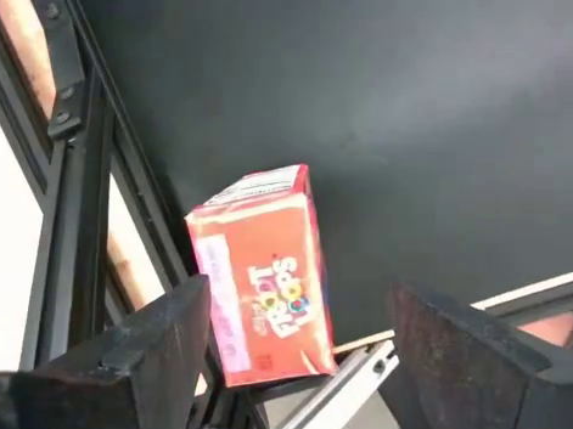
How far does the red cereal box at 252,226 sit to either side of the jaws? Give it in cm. left: 1.4
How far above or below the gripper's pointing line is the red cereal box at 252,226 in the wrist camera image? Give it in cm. up: 0.9
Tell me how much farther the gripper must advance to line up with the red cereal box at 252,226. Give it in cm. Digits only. 2.8
